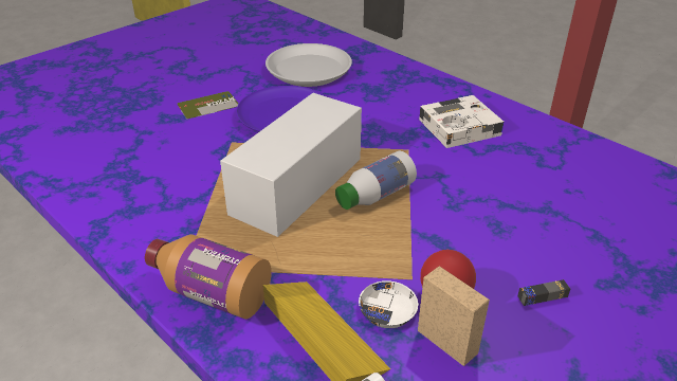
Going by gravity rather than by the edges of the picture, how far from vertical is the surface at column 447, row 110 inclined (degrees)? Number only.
89

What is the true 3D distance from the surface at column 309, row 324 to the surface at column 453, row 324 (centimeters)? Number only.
13.7

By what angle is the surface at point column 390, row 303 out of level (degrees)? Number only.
0

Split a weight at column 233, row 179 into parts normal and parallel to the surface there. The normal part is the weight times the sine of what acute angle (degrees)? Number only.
0

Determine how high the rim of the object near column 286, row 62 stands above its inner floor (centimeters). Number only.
1.4

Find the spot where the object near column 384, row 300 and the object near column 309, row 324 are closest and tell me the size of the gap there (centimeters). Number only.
1.8

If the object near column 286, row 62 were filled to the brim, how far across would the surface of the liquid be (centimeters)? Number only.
13.8

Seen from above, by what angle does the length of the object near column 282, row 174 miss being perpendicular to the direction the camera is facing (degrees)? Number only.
58

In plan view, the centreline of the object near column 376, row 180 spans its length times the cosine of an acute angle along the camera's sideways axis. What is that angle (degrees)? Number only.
39

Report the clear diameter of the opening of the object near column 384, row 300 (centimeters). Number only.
5.8

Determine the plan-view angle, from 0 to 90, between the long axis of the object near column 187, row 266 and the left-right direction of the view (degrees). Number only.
25

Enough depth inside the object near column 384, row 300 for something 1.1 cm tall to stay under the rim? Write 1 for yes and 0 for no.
0

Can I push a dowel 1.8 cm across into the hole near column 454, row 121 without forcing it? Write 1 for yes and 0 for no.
1

